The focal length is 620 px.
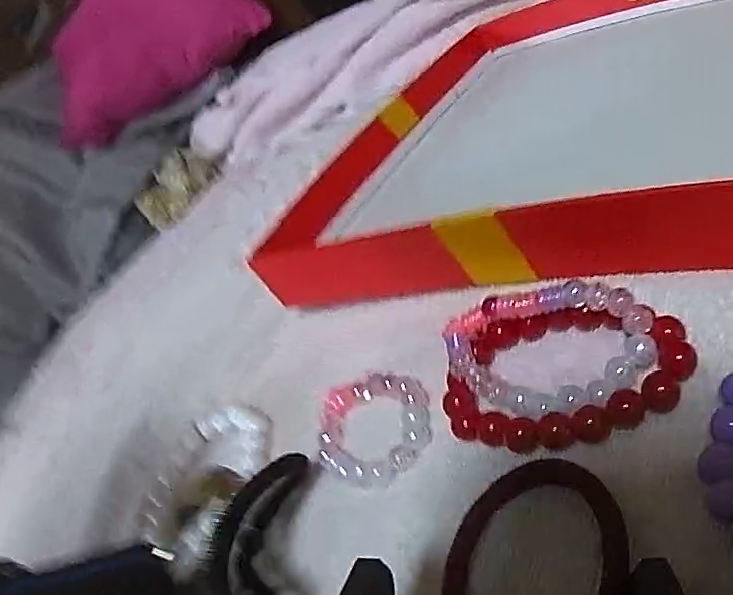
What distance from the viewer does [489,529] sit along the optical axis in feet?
0.457

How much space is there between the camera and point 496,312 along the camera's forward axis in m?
0.177

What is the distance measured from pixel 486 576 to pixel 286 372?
147mm

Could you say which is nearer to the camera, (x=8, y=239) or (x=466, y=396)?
(x=466, y=396)

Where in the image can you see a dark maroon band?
(535, 578)

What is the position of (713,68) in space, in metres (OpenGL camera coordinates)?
(0.147, 0.111, -0.235)

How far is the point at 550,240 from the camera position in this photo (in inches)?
6.97

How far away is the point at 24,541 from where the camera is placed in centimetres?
34.3

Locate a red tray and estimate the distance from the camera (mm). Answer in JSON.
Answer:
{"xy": [696, 227], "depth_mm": 147}

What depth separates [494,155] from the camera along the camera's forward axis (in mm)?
284

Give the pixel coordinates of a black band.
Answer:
(257, 518)

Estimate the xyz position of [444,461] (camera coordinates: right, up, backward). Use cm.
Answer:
(2.1, -4.5, -16.5)

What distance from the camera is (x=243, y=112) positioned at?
2.463 ft

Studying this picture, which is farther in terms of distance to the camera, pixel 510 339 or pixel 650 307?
pixel 510 339

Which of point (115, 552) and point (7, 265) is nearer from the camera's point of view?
point (115, 552)

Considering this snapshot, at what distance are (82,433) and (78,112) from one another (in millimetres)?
686

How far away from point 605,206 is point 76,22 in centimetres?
111.4

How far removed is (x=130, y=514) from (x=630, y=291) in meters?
0.231

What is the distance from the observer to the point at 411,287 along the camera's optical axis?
22.7cm

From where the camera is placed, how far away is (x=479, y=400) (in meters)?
0.169
